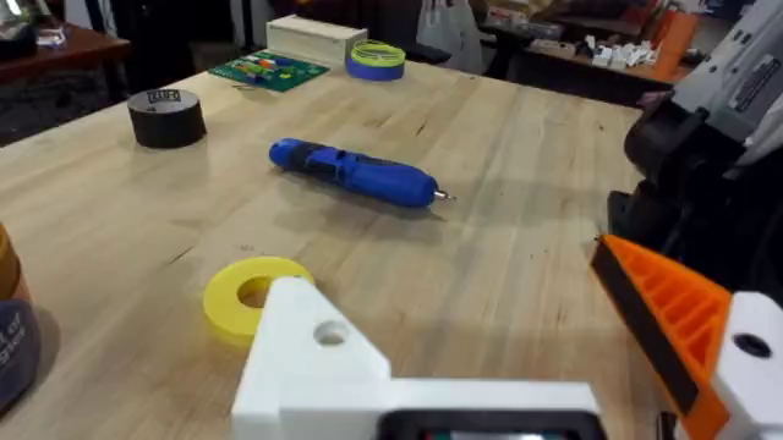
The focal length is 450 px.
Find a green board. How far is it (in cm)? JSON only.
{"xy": [295, 72], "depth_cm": 83.0}
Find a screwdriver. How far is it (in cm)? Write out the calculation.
Pixel: (376, 177)
Edge pixels: (269, 151), (453, 197)
Apparent size = sqrt((453 - 269)**2 + (197 - 151)**2) = 190 px
Actual size ~ 22.4 cm
Distance = focal length * actual size / apparent size = 450 * 22.4 / 190 = 53.1 cm
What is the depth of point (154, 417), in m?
0.285
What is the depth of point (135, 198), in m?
0.474
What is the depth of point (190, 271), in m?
0.394
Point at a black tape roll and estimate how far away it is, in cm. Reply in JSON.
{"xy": [166, 117], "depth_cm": 54.6}
